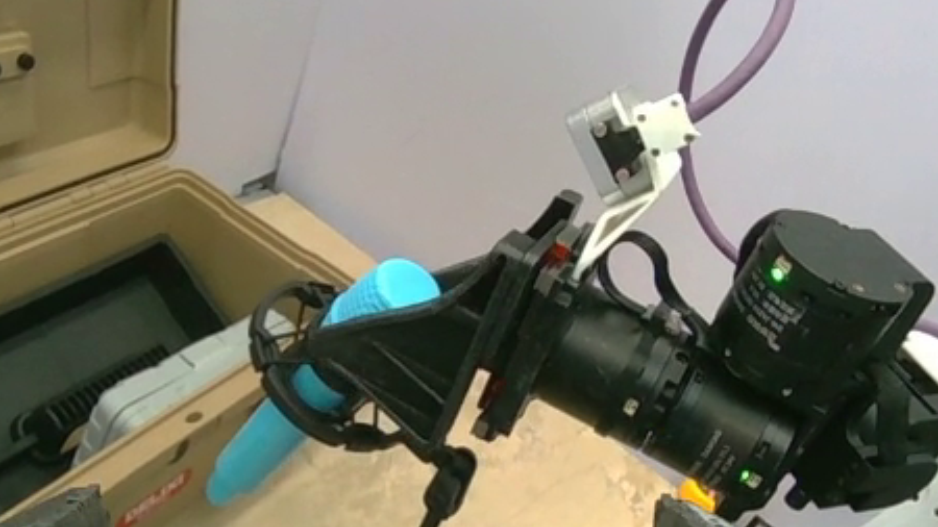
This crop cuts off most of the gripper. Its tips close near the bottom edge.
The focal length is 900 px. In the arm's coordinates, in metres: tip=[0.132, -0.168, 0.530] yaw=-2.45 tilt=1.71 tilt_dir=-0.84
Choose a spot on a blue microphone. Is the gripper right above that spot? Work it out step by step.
Blue microphone: pixel (367, 303)
Where the gripper would land: below the image
Error right in the image ≈ 0.016 m
Error up in the image ≈ 0.233 m
Image right, in the arm's axes = (cos(yaw), sin(yaw)) = (cos(-2.45), sin(-2.45)) = (-0.770, -0.638)
Image up, in the arm's axes = (-sin(yaw), cos(yaw)) = (0.638, -0.770)
Move = error right × image right + error up × image up = 0.016 × (-0.770, -0.638) + 0.233 × (0.638, -0.770) = (0.136, -0.190) m
Target = tip + move = (0.132, -0.168) + (0.136, -0.190) = (0.268, -0.358) m
Distance to move = √(0.136² + (-0.190)²) = 0.234 m
Lined up (within 0.02 m)? 0.234 ≥ 0.02, so no
